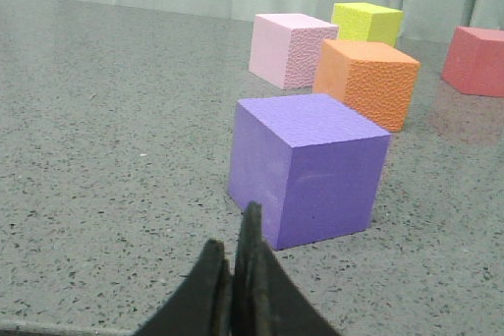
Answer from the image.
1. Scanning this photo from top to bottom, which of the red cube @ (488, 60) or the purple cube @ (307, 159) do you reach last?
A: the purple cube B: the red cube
A
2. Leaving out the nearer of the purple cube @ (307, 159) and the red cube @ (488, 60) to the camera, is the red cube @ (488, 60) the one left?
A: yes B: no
A
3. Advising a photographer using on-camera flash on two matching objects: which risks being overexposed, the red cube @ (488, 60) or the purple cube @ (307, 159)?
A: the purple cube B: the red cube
A
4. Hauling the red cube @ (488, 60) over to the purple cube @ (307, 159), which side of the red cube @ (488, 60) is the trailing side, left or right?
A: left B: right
B
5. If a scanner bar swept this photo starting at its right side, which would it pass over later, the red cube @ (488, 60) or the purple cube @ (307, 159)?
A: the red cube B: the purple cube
B
